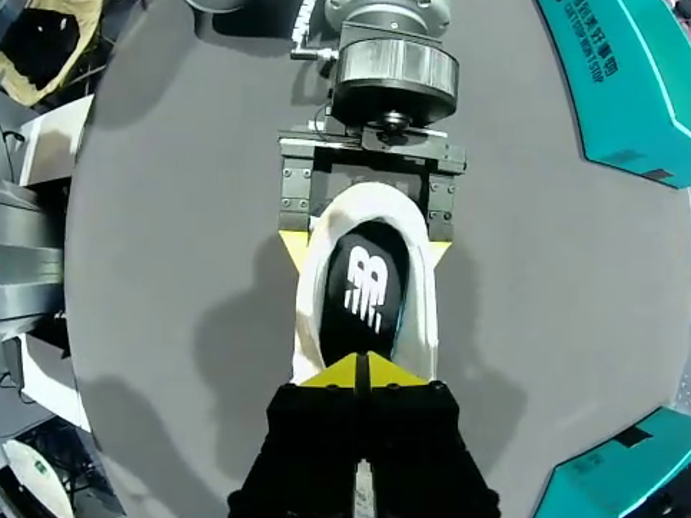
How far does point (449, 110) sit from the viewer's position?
0.458ft

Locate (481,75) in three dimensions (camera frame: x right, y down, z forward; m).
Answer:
(0.145, -0.199, 0.261)

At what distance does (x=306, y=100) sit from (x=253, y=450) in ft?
1.121

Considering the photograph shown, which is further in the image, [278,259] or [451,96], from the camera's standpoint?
[278,259]

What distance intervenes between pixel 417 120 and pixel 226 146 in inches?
7.10

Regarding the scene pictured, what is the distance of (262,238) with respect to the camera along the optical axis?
253 millimetres

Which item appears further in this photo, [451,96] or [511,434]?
[511,434]

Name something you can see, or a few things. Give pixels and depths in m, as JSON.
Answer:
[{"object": "dark insole", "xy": [365, 286], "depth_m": 0.214}]

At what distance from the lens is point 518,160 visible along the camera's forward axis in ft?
0.852

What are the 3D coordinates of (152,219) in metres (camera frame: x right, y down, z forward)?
(-0.188, -0.036, 0.250)

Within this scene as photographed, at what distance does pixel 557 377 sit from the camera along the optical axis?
0.257 meters

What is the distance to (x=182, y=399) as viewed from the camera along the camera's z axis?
0.248 metres

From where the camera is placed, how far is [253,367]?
0.250 metres

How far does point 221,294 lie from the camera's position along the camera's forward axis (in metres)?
0.251

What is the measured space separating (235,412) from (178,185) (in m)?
0.221

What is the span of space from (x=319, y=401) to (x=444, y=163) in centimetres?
17.6

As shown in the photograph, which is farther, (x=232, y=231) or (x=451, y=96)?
(x=232, y=231)

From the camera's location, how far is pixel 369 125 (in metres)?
0.177
